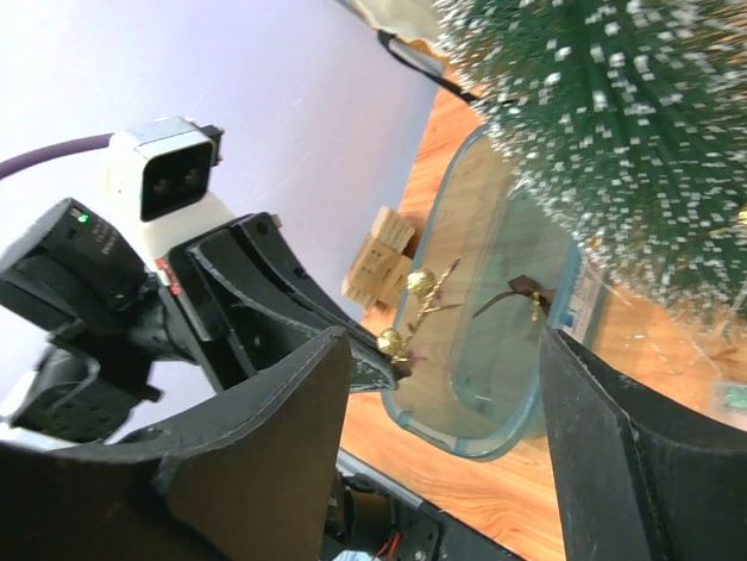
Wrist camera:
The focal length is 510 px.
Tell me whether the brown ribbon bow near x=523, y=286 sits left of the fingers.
No

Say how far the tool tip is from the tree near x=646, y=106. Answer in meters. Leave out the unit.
0.090

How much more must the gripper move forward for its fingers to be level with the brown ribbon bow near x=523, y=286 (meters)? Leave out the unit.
0.273

